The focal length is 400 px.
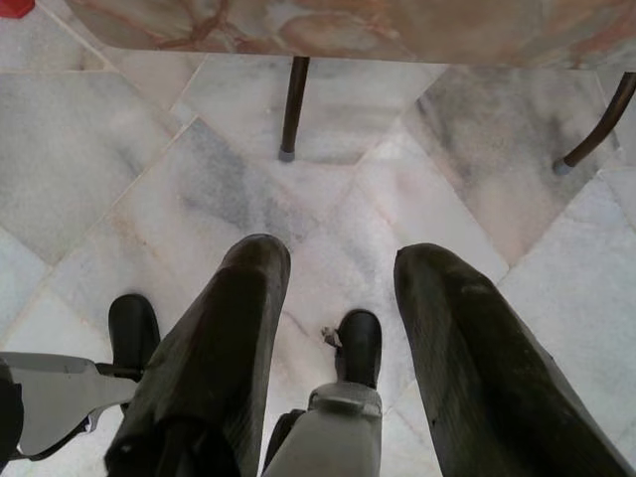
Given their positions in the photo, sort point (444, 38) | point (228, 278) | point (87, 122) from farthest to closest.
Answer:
point (87, 122) > point (444, 38) > point (228, 278)

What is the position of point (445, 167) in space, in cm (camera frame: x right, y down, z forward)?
(21.9, -11.2, 67.0)

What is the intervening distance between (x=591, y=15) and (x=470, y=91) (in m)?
0.336

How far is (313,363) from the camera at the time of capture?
2.112 feet

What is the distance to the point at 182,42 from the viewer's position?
399 millimetres

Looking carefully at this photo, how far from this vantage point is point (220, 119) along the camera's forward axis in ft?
2.168

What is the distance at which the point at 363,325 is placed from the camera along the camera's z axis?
634 mm

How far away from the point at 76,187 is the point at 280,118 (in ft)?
1.154

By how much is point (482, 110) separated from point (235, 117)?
41.8 centimetres

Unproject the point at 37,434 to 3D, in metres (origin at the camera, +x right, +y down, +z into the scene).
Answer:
(-0.241, 0.175, 0.348)

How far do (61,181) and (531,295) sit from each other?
0.797 meters

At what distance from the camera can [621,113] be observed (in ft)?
1.789

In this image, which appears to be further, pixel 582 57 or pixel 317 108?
pixel 317 108

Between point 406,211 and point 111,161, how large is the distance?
49.2 centimetres

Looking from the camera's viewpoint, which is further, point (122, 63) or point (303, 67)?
point (122, 63)

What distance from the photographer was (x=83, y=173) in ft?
2.138

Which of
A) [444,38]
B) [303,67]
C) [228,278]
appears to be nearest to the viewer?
[228,278]

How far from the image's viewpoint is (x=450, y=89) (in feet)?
2.222

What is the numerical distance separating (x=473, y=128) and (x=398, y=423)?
50.4cm

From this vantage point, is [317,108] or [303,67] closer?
[303,67]

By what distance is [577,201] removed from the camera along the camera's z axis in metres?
0.673

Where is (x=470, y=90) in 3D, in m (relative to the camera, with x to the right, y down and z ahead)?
(0.265, -0.244, 0.678)

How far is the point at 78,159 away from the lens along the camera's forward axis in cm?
65.3
